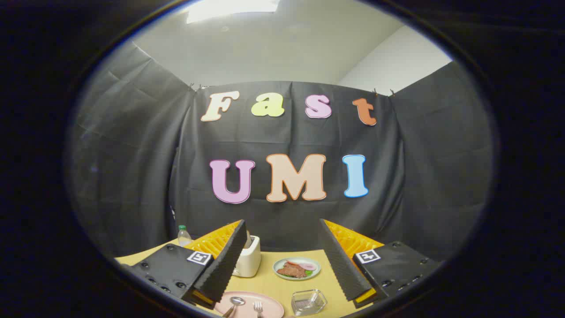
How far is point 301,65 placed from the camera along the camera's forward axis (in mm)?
1529

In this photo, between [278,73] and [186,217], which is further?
[278,73]

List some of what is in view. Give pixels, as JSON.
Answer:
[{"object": "metal spoon", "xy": [235, 303]}, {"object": "pink round plate", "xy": [269, 304]}]

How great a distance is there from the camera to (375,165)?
807 millimetres

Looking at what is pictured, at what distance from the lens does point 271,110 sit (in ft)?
2.87

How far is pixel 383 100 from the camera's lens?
0.86 meters

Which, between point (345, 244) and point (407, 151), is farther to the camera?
point (407, 151)

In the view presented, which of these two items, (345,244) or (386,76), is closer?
(345,244)

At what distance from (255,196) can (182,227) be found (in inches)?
17.83

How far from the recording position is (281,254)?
25.49 inches

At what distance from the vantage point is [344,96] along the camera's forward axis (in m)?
0.89

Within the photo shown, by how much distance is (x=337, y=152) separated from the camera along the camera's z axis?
2.721 feet

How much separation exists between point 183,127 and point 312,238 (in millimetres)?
1220

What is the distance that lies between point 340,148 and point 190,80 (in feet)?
7.46

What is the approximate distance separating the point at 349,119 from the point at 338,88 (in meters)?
0.32

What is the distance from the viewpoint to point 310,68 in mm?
1578

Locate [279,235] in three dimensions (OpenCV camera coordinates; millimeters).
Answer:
(-35, 475, 752)

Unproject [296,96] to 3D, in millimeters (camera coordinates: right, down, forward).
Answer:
(76, -538, 885)
